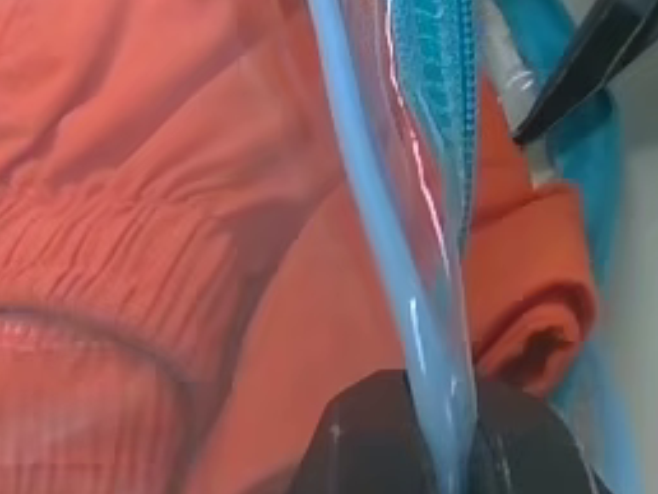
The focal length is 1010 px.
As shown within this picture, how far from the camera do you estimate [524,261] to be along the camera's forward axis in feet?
0.462

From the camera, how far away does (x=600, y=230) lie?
17.6 centimetres

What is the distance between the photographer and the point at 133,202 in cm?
15.0

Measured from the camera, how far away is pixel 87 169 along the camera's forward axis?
15.7 centimetres

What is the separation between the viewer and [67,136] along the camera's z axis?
16.3 centimetres

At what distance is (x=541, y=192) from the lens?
15.4 centimetres

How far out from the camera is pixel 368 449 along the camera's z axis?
7.2 cm

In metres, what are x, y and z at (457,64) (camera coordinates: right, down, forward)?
(0.013, -0.019, 0.107)

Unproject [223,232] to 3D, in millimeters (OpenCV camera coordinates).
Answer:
(-15, -2, 145)

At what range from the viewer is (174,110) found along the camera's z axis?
0.163 m

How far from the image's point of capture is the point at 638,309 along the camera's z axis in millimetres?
170
